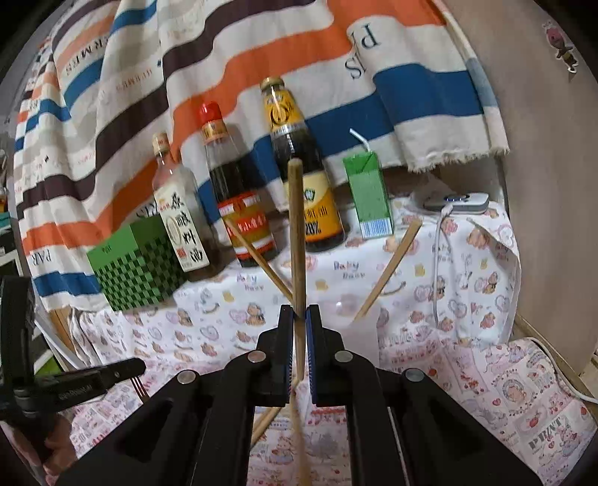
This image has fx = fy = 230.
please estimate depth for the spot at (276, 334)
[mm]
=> About 92 mm
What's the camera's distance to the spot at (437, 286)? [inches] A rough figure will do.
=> About 11 in
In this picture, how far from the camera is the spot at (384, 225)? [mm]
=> About 270 mm
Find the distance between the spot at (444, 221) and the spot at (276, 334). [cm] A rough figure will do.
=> About 26 cm
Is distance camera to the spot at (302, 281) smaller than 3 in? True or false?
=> False
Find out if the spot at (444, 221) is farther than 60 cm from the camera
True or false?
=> False
